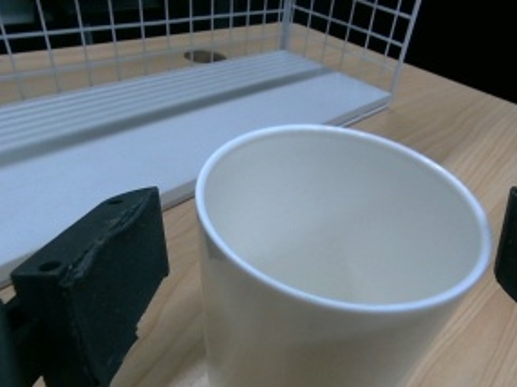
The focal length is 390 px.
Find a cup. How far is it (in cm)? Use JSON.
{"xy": [344, 228], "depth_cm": 14.1}
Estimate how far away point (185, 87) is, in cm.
34.4
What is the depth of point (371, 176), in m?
0.13
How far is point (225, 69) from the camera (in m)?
0.39
